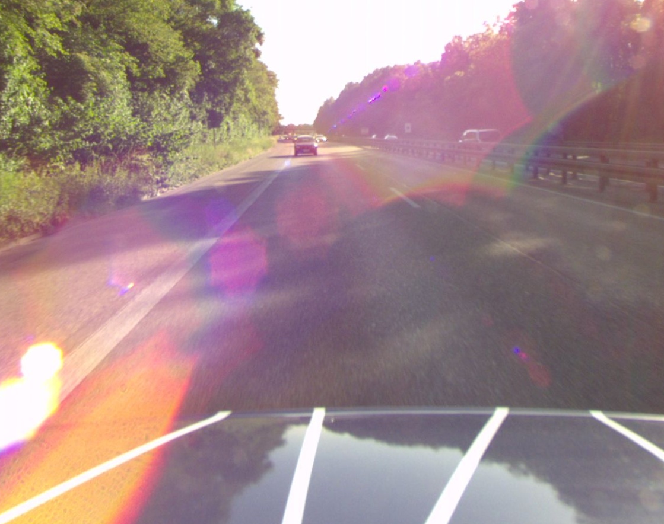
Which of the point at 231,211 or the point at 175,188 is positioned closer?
the point at 231,211

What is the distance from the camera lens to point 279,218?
11009mm

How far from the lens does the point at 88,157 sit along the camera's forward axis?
14.0 meters

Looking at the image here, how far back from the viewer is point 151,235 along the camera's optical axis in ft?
31.2

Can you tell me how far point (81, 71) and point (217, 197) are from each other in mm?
9693

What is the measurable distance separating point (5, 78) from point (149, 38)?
1109 cm

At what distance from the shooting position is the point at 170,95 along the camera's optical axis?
31.3 metres

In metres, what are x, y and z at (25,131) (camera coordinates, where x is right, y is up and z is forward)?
(-9.79, 3.97, 15.81)

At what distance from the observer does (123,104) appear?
20.8 m

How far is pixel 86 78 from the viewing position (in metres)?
18.9

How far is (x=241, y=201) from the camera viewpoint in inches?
540

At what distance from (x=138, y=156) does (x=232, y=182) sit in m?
4.28

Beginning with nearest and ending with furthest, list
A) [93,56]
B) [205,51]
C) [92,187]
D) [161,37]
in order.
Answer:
[92,187] → [93,56] → [161,37] → [205,51]

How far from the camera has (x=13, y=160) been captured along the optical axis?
534 inches

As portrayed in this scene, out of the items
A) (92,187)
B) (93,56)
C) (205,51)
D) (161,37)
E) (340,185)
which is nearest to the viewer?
(92,187)

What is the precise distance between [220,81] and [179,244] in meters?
31.4

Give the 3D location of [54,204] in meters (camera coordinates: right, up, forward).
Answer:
(-5.23, 1.03, 9.60)

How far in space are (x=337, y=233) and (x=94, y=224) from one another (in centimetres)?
551

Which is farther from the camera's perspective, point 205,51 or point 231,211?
point 205,51

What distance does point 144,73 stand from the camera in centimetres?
2418

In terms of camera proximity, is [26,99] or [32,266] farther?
[26,99]

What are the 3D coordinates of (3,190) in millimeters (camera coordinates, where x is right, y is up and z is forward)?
(-5915, 1225, 9130)

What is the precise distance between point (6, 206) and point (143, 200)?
6.28 meters
